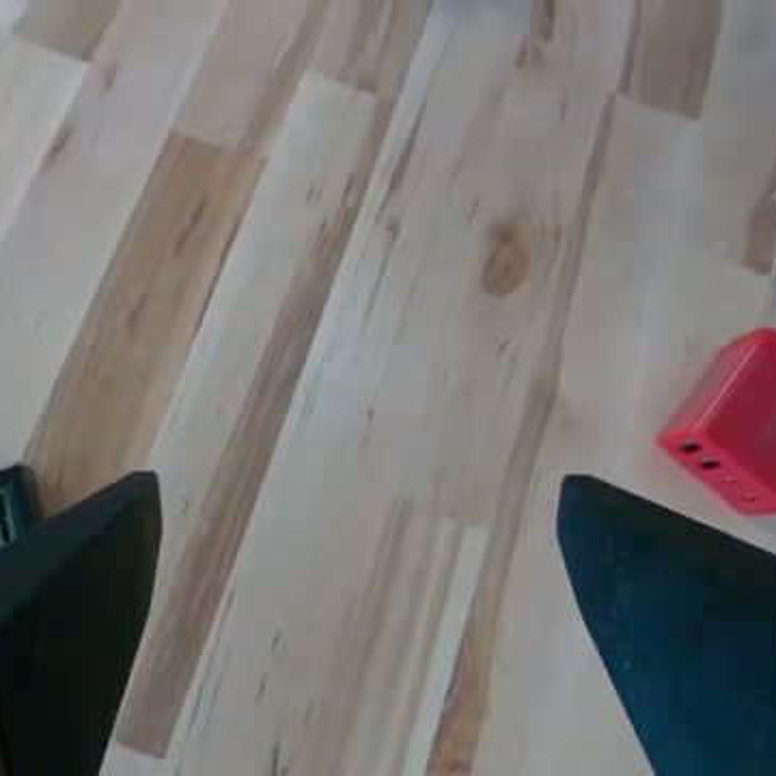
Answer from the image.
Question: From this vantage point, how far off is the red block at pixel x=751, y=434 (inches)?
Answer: 10 in.

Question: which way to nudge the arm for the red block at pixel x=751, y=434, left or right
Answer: Right.

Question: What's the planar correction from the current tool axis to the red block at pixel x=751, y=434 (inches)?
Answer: Right: 6 in, down: 2 in.

